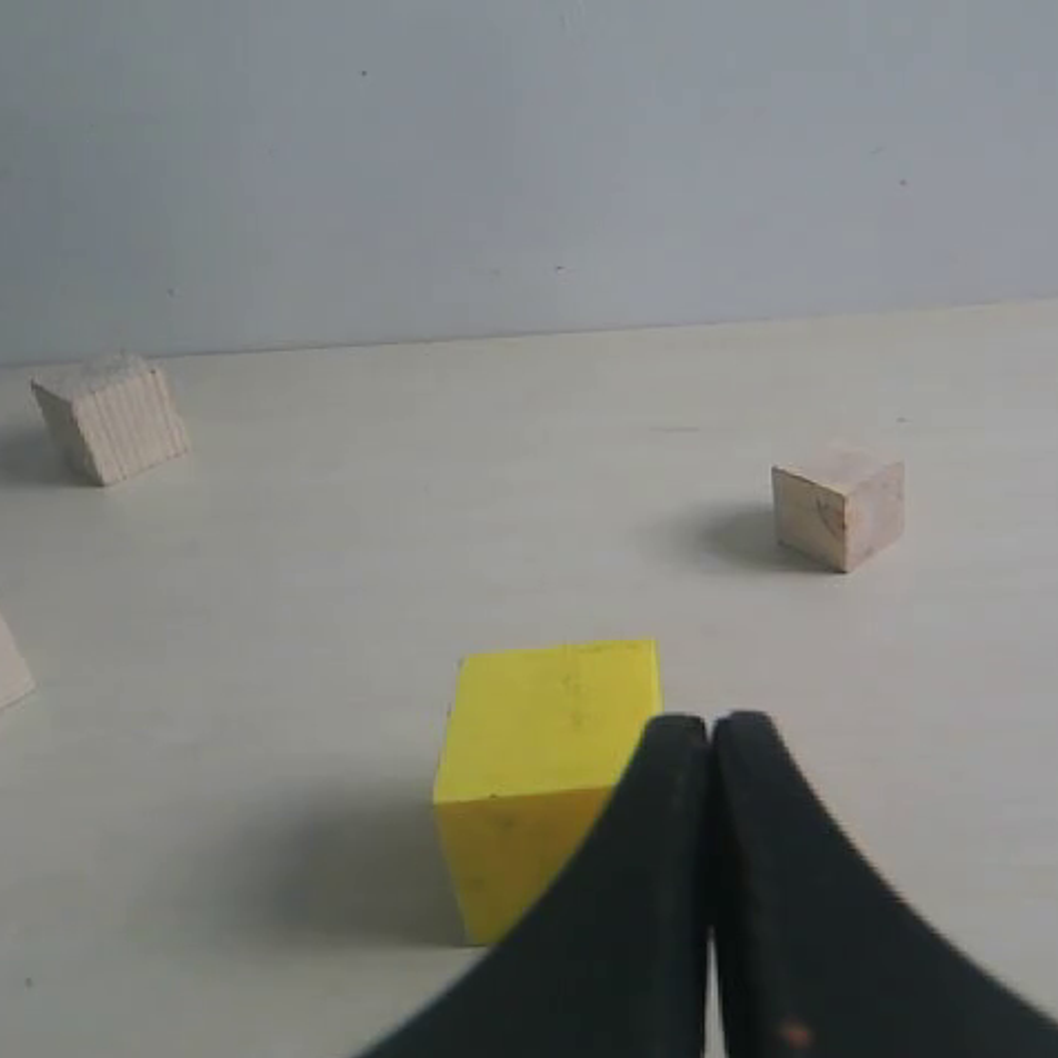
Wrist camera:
<question>Measuring sideways from the smaller pale wood cube seen at [836, 498], which edge of the frame, left or right, could a ruler reach in the shortest distance? Answer in JSON.</question>
<answer>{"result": "right"}</answer>
<question>Scanning this photo from bottom to top, which do you reach first, the smaller pale wood cube seen at [836, 498] or the yellow cube seen at [550, 721]? Answer in JSON.</question>
<answer>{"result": "the yellow cube"}</answer>
<question>In the picture, is moving to the smaller pale wood cube seen at [836, 498] from the centre a move towards or away from the right edge? Answer in JSON.</question>
<answer>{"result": "towards"}</answer>
